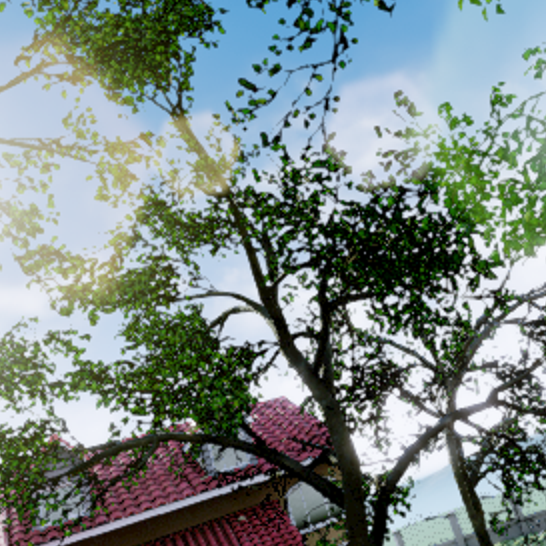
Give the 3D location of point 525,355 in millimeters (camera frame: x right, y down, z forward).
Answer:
(5974, 1731, 15840)

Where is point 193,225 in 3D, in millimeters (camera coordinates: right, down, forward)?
(-1931, -1311, 15508)

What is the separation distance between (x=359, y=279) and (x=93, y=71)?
687 centimetres

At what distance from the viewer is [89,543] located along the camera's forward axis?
23.4 m

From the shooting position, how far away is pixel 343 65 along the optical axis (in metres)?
7.85

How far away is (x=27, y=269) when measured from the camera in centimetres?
1229

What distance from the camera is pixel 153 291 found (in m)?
16.1

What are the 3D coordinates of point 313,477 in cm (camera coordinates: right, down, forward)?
(79, 381, 1374)

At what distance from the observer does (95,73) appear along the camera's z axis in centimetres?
1178

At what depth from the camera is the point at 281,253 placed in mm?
12068

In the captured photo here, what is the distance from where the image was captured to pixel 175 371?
11.3m

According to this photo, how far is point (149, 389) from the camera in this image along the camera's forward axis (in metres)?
12.7

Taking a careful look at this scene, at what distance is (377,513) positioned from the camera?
44.0 feet

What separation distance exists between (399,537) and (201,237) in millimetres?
33589
